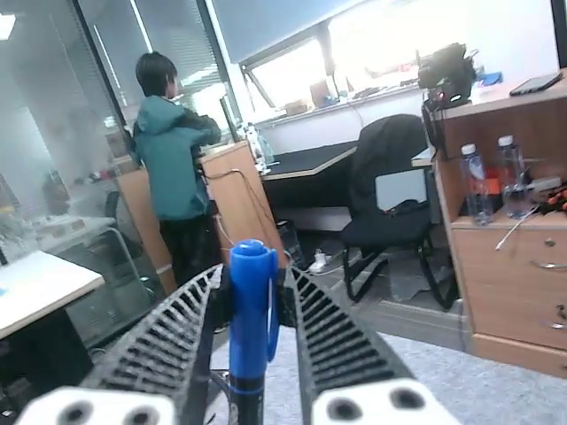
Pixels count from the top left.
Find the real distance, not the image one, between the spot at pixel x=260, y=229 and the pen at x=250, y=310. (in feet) around 6.5 feet
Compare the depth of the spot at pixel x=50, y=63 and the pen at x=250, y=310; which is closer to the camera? the pen at x=250, y=310
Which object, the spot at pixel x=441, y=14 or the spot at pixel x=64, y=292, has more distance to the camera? the spot at pixel x=441, y=14
